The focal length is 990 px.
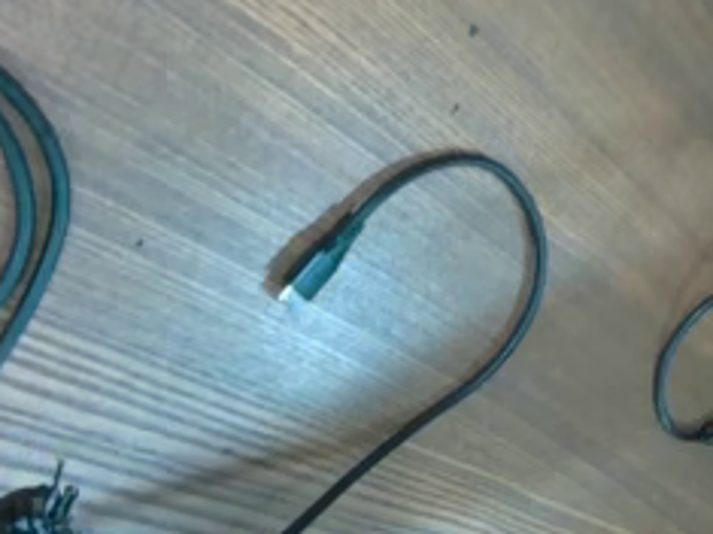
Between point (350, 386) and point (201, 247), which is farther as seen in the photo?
point (350, 386)

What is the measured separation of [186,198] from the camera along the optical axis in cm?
37.3

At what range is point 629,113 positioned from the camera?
1.599 ft

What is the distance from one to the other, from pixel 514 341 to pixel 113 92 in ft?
0.764

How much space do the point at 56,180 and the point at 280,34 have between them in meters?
0.093

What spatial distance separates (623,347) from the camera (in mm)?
541

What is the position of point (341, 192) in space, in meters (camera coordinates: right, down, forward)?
(-0.005, -0.030, 0.407)

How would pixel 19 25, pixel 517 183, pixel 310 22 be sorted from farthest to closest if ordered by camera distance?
pixel 517 183, pixel 310 22, pixel 19 25

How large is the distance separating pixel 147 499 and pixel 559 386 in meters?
0.220

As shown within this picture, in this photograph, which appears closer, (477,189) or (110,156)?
(110,156)

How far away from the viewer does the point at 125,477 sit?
39.6 cm

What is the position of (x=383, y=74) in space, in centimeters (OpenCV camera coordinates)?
(1.2, -7.8, 40.0)

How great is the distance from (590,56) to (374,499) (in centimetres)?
23.2

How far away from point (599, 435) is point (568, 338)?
7.4 cm

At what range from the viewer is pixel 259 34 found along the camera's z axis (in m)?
0.367

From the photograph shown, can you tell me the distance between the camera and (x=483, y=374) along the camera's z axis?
485mm

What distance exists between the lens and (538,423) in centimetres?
52.0

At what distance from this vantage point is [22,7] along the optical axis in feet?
1.059

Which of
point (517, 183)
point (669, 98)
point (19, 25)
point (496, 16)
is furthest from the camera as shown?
point (669, 98)

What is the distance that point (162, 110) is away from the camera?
357 millimetres

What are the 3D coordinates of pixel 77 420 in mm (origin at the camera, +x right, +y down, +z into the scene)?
(-95, 53, 377)

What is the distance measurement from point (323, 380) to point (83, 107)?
15.4 centimetres

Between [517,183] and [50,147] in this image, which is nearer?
[50,147]
